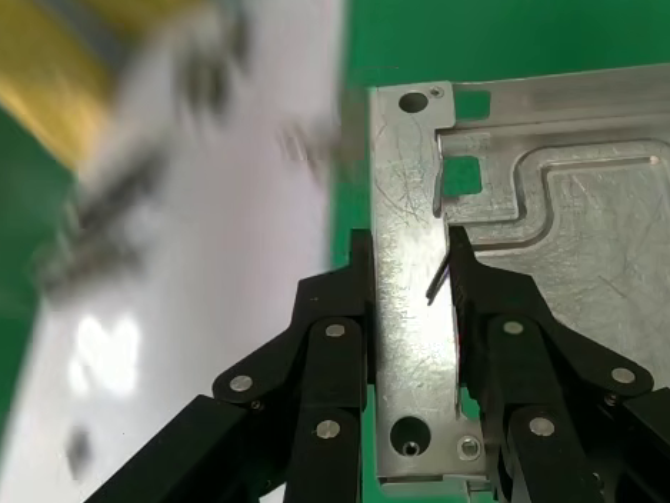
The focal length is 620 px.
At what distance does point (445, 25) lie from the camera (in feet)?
1.40

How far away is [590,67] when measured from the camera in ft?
1.15

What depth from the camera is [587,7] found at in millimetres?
369

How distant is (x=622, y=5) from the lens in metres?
0.36

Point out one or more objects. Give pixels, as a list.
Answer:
- ribbed panel (616, 287)

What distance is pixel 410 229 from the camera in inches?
6.22

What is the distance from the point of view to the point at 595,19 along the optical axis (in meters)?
0.36
